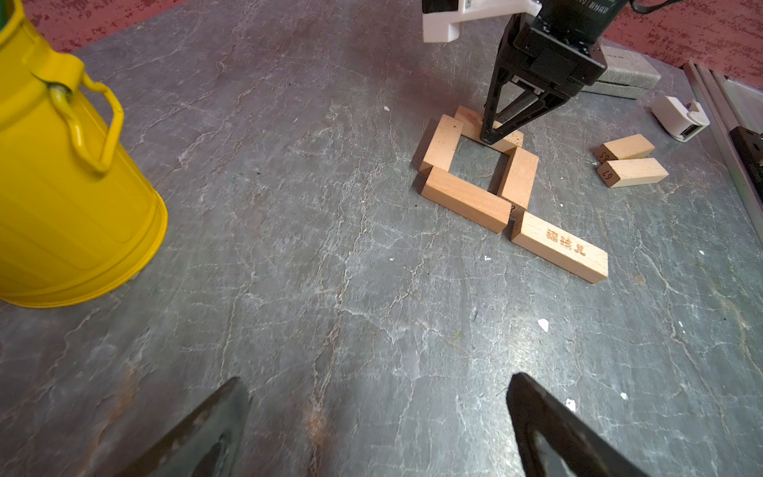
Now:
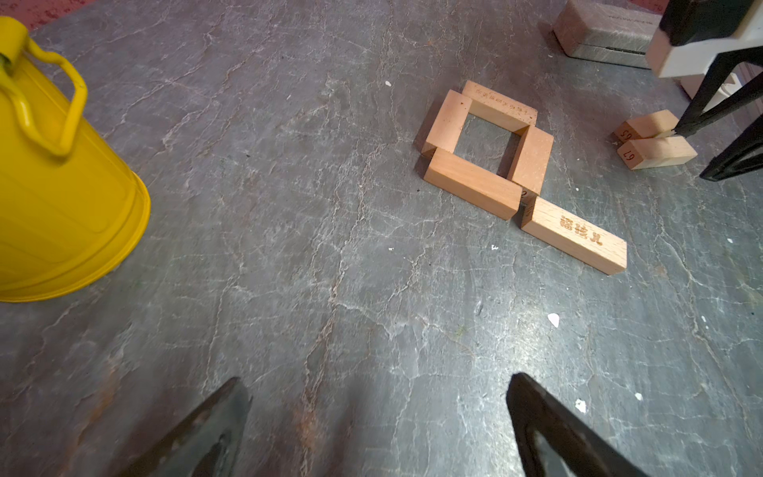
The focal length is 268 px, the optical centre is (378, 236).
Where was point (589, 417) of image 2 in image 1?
[579, 415]
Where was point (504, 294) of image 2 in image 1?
[497, 301]
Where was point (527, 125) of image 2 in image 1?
[515, 146]
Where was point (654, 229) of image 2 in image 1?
[633, 242]
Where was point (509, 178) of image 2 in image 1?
[499, 194]
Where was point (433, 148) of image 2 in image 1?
[429, 167]
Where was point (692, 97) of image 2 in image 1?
[661, 122]
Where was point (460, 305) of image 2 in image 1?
[457, 311]
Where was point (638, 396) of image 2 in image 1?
[623, 395]
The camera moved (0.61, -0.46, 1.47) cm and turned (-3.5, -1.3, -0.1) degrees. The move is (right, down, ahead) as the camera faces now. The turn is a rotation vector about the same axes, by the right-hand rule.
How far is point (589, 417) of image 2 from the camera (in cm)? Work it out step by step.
Same point in image 1: (579, 415)
Lens distortion: small, but non-square pixels can throw off triangulation
Depth by eye ≈ 16.3 cm
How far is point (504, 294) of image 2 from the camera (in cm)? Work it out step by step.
Same point in image 1: (497, 301)
Lens distortion: small
Without the rotation = (497, 301) rotated by (3.5, 1.3, 0.1) degrees = (503, 285)
Parallax in y = 285 - 294 = -9 px, too small to triangulate
Depth by eye ≈ 19.1 cm
